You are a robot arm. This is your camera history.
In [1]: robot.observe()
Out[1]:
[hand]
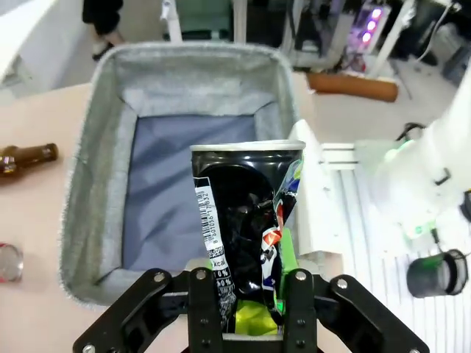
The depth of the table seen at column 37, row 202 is 12.2 in.
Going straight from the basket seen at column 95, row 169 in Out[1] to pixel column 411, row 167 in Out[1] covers 17.3 in.
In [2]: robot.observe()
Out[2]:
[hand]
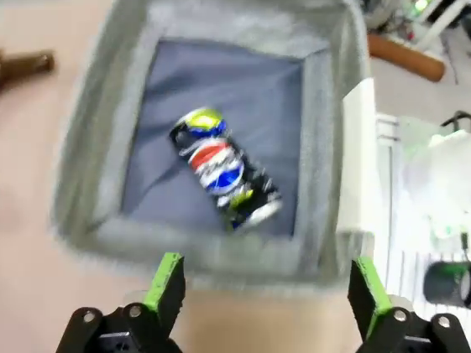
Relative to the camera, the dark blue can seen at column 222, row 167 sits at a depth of 9.8 in.
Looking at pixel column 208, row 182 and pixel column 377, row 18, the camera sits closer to pixel column 208, row 182.
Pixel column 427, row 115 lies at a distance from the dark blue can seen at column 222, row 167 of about 62.0 in.
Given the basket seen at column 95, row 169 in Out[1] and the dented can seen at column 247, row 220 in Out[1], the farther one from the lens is the basket.
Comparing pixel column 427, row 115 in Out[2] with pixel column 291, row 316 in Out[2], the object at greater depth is pixel column 427, row 115 in Out[2].
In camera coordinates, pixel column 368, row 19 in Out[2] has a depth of 51.4 in.
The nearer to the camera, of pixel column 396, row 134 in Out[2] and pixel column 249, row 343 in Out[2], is pixel column 249, row 343 in Out[2].
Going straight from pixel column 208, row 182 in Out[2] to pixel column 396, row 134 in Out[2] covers 15.4 in.
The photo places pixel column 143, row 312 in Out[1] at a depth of 3.6 in.
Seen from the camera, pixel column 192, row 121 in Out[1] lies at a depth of 13.8 in.
